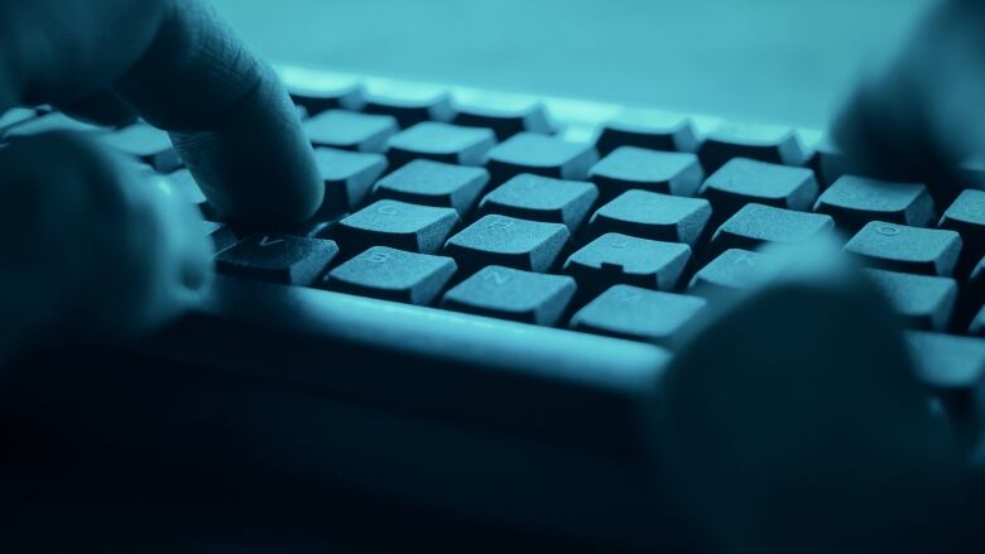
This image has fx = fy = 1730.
Q: What length does the black key at 513,295 have in millimetres? A rough figure will do. Spell it out.
A: eighteen millimetres
